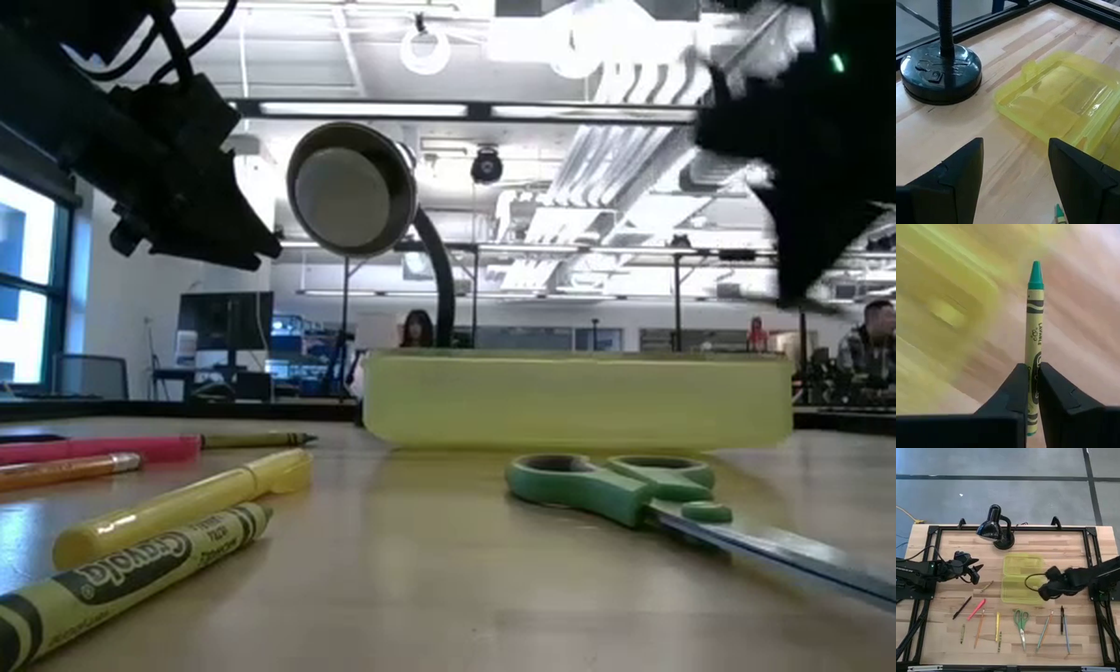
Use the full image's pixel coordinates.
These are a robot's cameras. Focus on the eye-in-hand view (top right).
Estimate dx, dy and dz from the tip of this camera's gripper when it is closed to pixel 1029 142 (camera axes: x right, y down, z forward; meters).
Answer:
(0.023, 0.021, 0.164)

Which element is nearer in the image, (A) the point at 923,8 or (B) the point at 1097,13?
(B) the point at 1097,13

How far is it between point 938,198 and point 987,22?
18.21 inches

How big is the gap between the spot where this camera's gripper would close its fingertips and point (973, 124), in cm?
17.9

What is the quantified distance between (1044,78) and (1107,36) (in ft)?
0.909

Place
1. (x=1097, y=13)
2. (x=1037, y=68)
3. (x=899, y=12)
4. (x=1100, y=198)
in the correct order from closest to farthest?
(x=1100, y=198), (x=1037, y=68), (x=1097, y=13), (x=899, y=12)

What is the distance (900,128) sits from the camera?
259 millimetres

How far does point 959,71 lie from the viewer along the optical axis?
30.7 cm

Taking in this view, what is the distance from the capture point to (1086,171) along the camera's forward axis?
0.070 meters

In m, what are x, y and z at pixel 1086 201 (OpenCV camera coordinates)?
(0.027, 0.031, 0.071)

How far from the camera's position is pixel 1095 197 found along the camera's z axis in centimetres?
6.5

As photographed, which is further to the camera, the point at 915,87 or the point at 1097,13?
the point at 1097,13

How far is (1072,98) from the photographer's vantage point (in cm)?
34.6

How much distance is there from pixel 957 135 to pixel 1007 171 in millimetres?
81

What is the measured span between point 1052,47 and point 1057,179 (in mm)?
402

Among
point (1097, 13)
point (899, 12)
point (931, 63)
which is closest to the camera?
point (931, 63)

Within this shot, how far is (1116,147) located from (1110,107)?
5.8 cm

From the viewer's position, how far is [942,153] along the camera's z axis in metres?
0.245

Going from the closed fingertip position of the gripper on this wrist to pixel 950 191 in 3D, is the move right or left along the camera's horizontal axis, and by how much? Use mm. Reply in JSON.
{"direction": "left", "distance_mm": 22}

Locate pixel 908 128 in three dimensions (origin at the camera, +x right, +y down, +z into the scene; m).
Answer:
(-0.132, 0.023, 0.261)

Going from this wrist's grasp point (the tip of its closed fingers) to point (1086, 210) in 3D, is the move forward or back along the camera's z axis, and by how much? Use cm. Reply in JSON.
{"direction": "back", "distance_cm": 3.9}

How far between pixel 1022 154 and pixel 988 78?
15.2cm

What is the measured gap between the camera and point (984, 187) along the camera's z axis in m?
0.225

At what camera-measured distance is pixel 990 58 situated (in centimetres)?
39.0

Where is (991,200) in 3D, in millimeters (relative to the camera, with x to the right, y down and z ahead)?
(-18, 96, 217)

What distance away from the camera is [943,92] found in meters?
0.281

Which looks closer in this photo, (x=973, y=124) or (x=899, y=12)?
(x=973, y=124)
